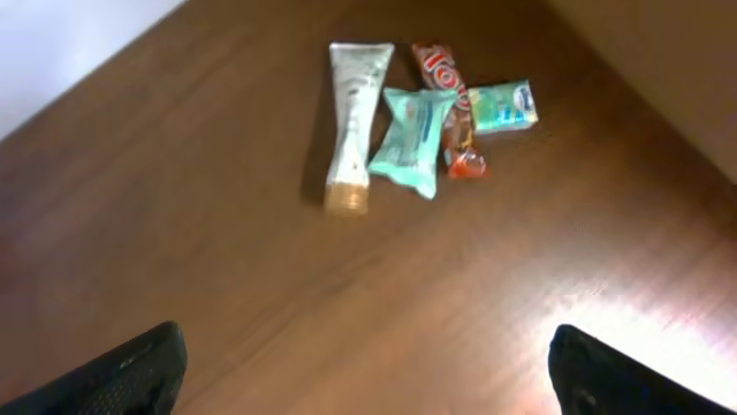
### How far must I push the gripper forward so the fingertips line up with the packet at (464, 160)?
34.4 cm

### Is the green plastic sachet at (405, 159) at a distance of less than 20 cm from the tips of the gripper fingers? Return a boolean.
false

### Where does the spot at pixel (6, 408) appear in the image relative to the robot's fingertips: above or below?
below

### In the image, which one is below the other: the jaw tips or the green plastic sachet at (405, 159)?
the jaw tips

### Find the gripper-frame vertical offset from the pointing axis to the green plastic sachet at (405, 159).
down by 5.5 cm

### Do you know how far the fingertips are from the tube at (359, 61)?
40.6 cm

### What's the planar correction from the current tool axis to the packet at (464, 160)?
right by 11.3 cm and down by 6.1 cm

